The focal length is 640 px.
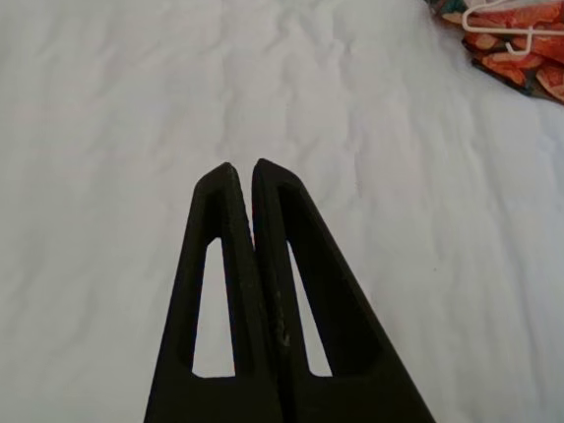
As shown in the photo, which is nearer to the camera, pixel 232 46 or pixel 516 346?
pixel 516 346

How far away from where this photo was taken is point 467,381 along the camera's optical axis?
1.796 ft

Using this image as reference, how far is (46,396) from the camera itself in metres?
0.487

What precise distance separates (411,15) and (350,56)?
95mm

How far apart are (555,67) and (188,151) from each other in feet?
1.239

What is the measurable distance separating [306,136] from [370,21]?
0.578ft

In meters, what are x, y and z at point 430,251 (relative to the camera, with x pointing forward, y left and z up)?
(0.598, -0.130, -0.036)

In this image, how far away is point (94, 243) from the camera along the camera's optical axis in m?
0.565

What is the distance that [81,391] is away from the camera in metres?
0.494

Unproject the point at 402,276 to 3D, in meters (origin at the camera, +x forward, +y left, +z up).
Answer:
(0.584, -0.103, -0.057)

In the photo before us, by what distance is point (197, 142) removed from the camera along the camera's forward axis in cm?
63.4

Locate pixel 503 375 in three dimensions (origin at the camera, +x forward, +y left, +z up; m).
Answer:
(0.552, -0.178, -0.134)

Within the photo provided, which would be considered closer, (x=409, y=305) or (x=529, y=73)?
(x=409, y=305)

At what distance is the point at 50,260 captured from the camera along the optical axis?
550mm

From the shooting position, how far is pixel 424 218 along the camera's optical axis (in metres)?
0.615

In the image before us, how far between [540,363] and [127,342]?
1.121ft

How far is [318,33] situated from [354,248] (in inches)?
10.37

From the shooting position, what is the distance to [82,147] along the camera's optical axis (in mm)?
617

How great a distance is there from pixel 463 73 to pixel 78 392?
1.638 feet

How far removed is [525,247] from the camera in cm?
60.8

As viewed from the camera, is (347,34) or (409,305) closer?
(409,305)
